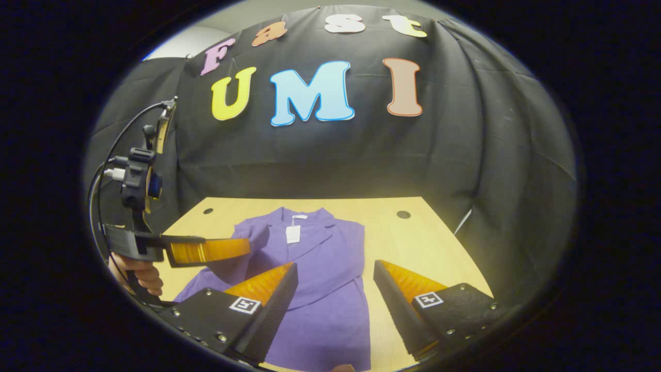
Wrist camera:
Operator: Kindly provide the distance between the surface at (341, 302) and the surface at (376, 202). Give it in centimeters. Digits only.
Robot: 47.5
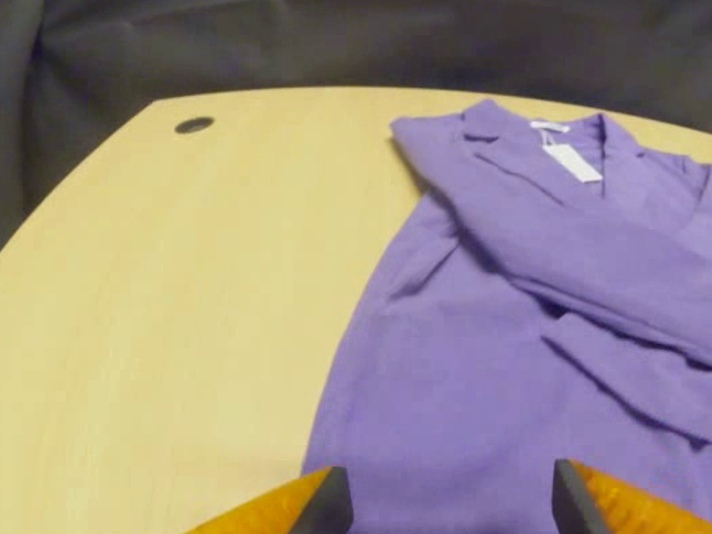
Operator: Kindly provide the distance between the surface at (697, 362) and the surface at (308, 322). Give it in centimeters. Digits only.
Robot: 28.1
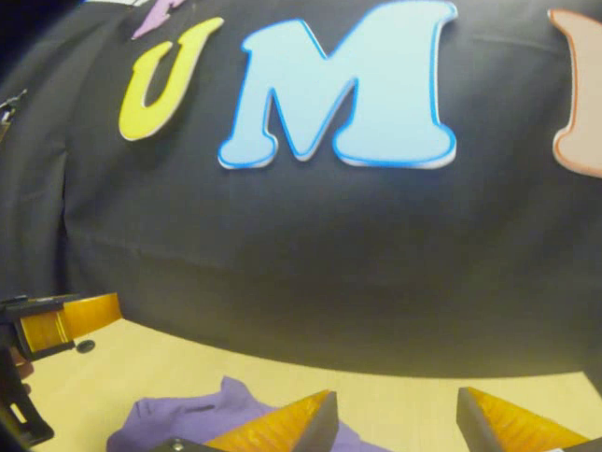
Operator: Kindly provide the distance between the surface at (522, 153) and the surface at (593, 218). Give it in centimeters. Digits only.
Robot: 14.9
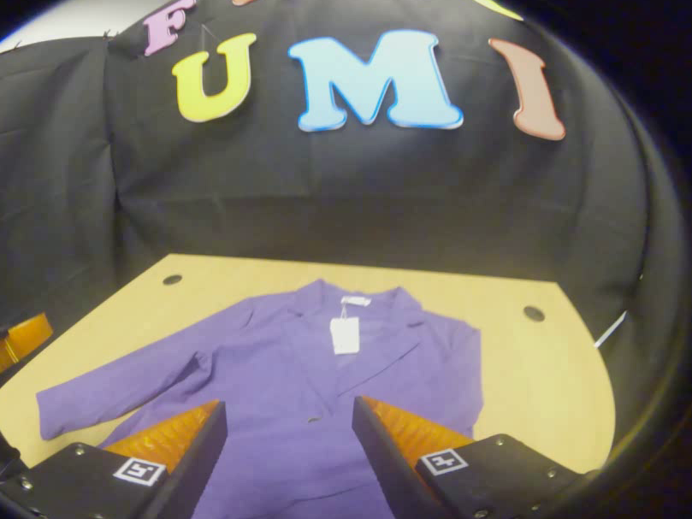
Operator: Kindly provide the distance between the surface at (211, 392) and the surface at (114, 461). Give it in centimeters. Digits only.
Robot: 28.6
